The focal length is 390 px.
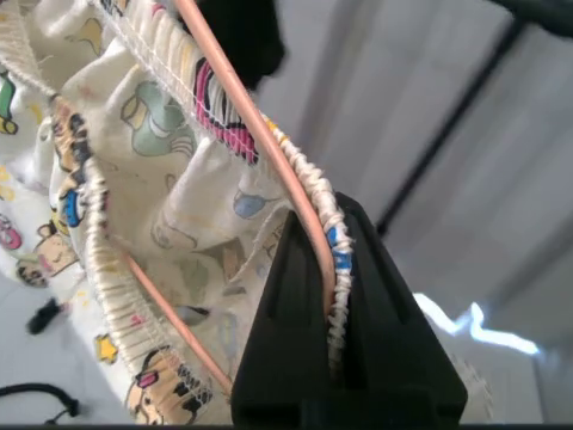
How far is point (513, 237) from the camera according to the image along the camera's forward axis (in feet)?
3.67

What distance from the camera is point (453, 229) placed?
1.18m

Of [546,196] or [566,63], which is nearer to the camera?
[566,63]

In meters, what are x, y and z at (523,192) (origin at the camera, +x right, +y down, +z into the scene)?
(0.632, -0.059, 1.009)

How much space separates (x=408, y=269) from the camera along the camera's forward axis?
1.36 m

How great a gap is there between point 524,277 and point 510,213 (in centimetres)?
28.8

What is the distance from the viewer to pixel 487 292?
1309 millimetres

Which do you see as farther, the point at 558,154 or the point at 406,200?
the point at 406,200

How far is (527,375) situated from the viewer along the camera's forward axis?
1.42 meters

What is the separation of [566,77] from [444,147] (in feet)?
0.99

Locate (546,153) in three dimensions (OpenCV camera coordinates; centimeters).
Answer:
(63.0, -14.9, 91.6)

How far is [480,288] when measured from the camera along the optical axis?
1312 millimetres

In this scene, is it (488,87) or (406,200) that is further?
(406,200)

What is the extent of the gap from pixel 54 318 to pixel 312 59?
1047mm

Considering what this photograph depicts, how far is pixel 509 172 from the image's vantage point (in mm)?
986

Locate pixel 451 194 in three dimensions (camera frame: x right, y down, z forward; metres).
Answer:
(0.476, -0.061, 1.099)

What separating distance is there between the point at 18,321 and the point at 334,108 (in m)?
1.09

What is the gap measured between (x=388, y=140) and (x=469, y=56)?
11.45 inches

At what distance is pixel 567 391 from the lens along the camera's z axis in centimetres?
129.8

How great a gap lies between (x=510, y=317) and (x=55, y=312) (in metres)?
1.52

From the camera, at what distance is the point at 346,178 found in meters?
1.21
